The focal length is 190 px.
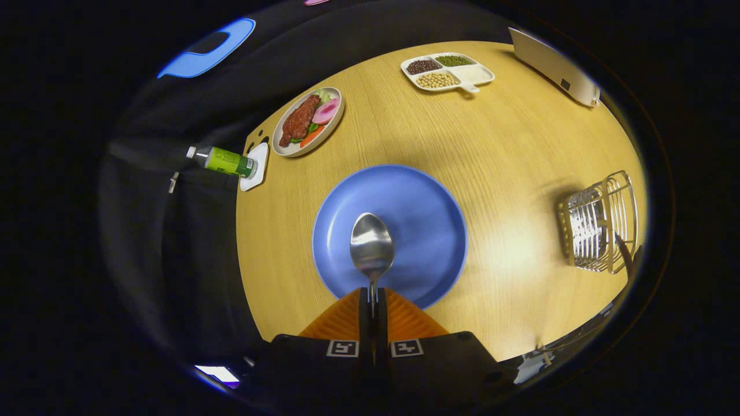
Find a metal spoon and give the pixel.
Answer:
(372,247)

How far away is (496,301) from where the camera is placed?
0.16m

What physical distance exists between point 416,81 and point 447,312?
0.42m

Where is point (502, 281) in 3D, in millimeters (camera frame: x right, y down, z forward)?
(141, 83, 162)

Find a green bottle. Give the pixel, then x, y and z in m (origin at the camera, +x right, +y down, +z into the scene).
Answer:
(222, 161), at (-0.379, -0.155, 0.343)

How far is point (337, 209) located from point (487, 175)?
0.680ft

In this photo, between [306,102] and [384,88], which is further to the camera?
[306,102]

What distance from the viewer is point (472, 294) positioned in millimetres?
176

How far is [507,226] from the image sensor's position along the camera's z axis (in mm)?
171

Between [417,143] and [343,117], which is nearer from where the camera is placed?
[417,143]

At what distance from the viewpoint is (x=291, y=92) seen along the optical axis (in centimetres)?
44.4

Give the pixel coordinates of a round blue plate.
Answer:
(422,196)

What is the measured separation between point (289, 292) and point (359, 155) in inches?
12.33

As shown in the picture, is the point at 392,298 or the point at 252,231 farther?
the point at 252,231

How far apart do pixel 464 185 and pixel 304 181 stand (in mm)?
278

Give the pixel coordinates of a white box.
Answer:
(555, 65)

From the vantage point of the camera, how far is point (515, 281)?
154 mm

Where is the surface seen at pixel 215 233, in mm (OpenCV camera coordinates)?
(-706, 93, 623)

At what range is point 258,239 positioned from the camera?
394 millimetres

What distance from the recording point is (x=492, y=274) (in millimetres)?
169

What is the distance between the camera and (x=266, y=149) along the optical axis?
429mm

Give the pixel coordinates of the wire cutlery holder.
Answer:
(598, 222)
